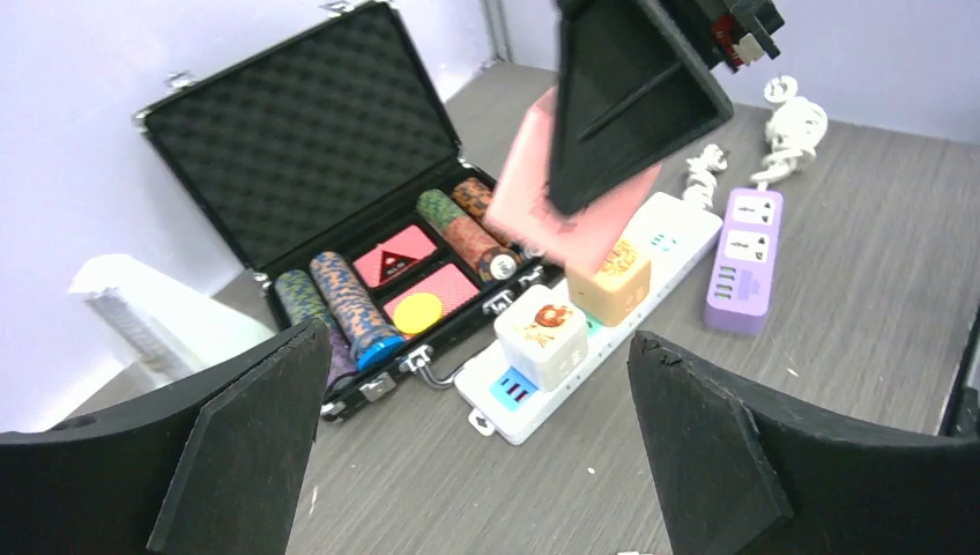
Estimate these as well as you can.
* **the tan cube at (607, 294) lateral side:** right
* **fingertip distance (the white cube at (542, 330)) (mm):** 244
* **end effector to the long white power strip axial (mm):** 287
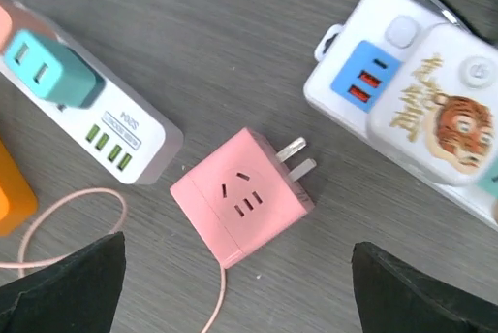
* **the blue plug at (45, 63) lateral side:** left
* **fingertip distance (the pink plug at (241, 198)) (mm):** 88
* **end effector to the blue plug at (45, 63) axial (mm):** 133
